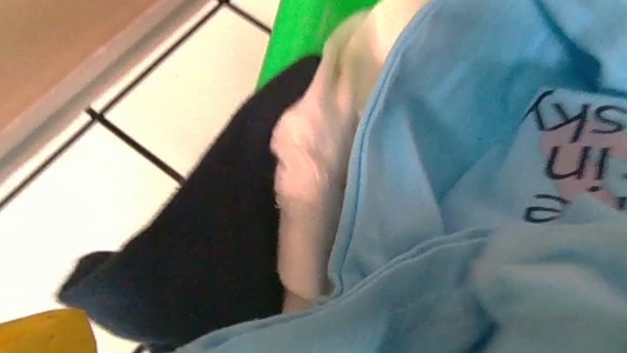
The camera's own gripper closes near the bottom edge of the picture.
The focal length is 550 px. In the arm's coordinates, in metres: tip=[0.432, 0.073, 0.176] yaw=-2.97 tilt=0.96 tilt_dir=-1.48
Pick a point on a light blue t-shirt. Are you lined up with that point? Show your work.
Light blue t-shirt: pixel (463, 330)
Spot straight below the gripper: (353, 348)
Offset right in the image ≈ 0.023 m
Offset up in the image ≈ 0.004 m
Image right, in the arm's axes = (cos(yaw), sin(yaw)) = (cos(-2.97), sin(-2.97)) = (-0.985, -0.171)
Image up, in the arm's axes = (-sin(yaw), cos(yaw)) = (0.171, -0.985)
Move = offset right * image right + offset up * image up = 0.023 * (-0.985, -0.171) + 0.004 * (0.171, -0.985) = (-0.022, -0.008) m
Goal = tip + move = (0.432, 0.073) + (-0.022, -0.008) = (0.410, 0.065) m
Distance to move = sqrt((-0.022)^2 + (-0.008)^2) = 0.023 m
Lined up (within 0.02 m)? 0.023 >= 0.02, so no
